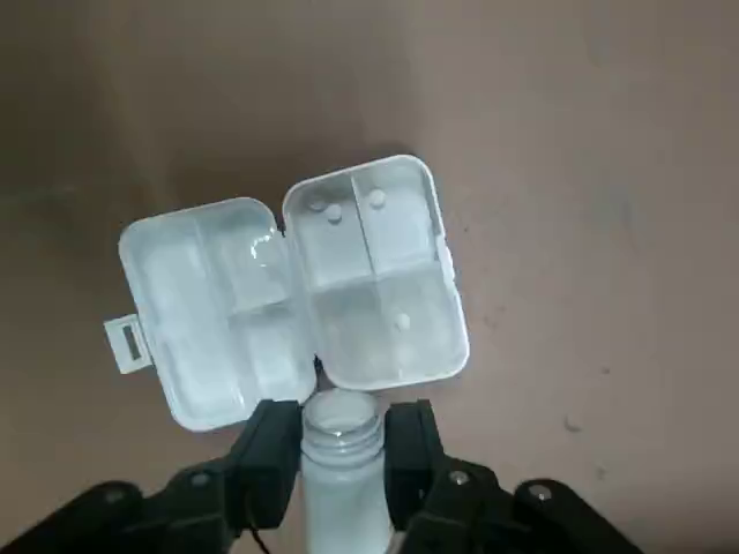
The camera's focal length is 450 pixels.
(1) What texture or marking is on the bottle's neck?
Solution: The bottle's neck has raised screw-thread ridges around it.
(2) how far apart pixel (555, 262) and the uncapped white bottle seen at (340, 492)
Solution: 16.4 cm
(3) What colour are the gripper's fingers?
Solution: The gripper's fingers are black.
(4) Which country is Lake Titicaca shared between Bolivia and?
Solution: Peru
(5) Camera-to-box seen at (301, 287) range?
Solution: 22.5 cm
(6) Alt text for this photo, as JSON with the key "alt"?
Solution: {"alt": "A black gripper holds an open bottle beside an open pill organizer with a few tablets inside, on a plain surface."}
